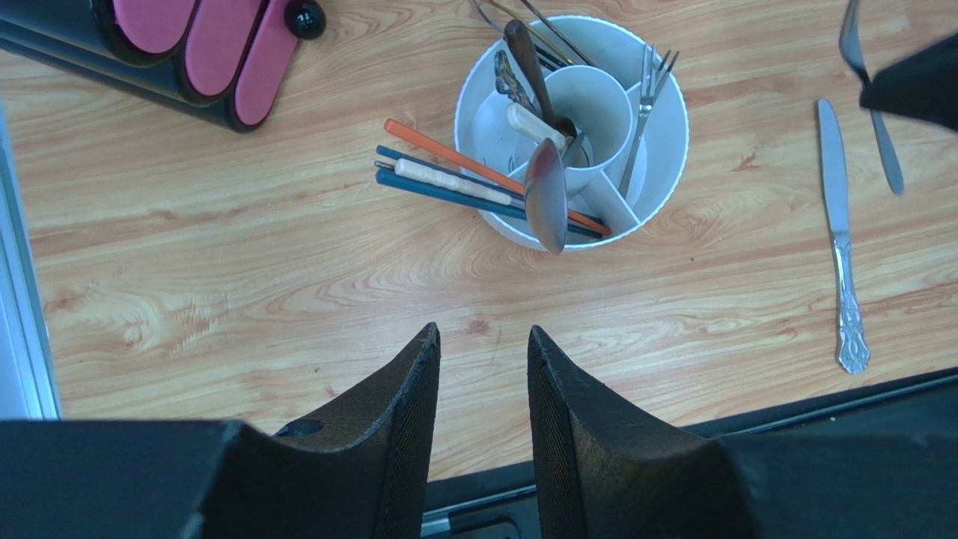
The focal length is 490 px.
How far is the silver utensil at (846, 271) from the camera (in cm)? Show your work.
True size ≈ 22.4 cm
Edges: (832, 108), (855, 373)
Size in pixels = √((855 − 832)² + (373 − 108)²) = 266 px
Depth = focal length × true size / size in pixels = 490 × 22.4 / 266 = 41.3 cm
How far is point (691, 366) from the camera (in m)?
0.403
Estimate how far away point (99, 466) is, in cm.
3.2
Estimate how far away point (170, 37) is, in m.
0.266
